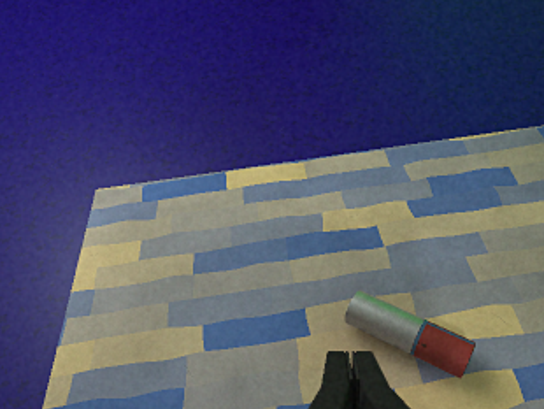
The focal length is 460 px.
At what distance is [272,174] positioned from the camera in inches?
14.47

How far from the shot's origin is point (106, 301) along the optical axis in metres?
0.303

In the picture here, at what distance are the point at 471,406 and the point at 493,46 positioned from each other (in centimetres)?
38.2

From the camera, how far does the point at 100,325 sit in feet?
0.953

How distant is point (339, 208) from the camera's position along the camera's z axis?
33.2 cm

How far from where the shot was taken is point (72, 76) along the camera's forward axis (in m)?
0.521

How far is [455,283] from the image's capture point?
0.274 metres

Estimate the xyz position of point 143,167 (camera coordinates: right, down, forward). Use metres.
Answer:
(-0.106, -0.030, 0.398)

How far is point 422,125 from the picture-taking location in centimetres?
39.0

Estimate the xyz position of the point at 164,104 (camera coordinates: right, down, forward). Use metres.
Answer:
(-0.102, -0.095, 0.461)

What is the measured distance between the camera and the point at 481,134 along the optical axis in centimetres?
37.2

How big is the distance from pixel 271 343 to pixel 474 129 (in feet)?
0.829

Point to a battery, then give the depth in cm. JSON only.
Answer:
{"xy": [409, 332], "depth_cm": 23.5}
